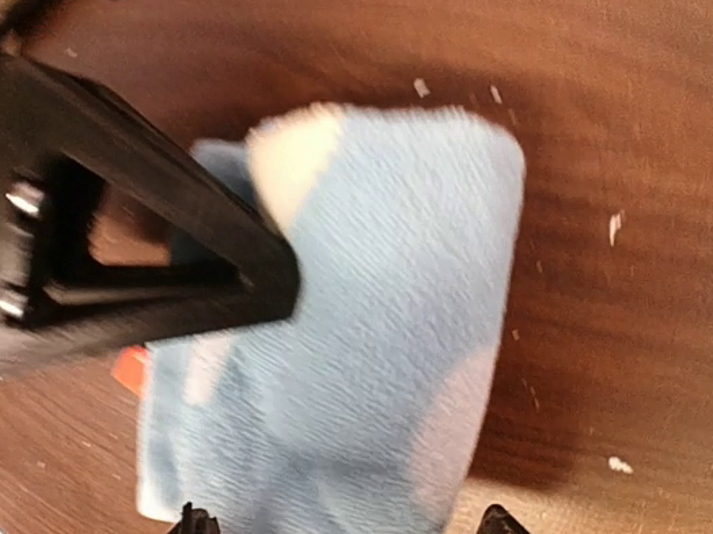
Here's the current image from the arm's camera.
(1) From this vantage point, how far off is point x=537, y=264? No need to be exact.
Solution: ~0.12 m
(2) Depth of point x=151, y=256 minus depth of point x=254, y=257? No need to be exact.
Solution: ~0.06 m
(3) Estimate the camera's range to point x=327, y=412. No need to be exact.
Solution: ~0.11 m
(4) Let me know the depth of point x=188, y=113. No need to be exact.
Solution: ~0.15 m
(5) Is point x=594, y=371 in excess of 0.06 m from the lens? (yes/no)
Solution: yes
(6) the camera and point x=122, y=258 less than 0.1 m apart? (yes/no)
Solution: no
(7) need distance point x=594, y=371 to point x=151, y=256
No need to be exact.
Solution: ~0.15 m
